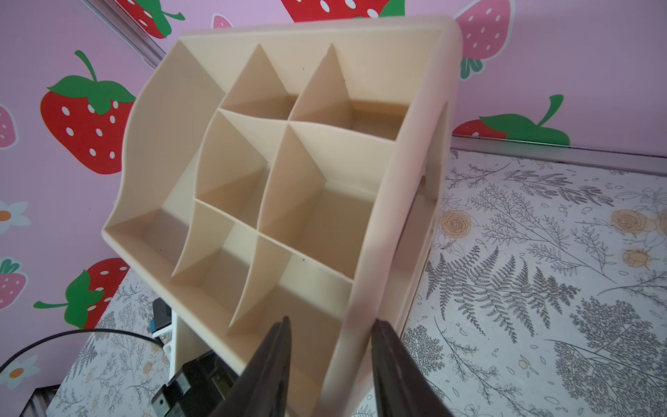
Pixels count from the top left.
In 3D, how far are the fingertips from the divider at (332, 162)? about 8 cm
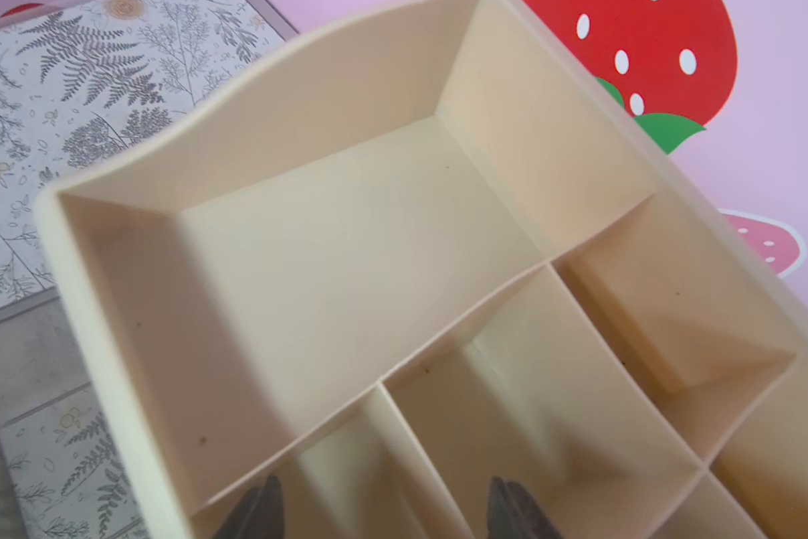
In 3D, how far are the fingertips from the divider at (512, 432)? about 8 cm
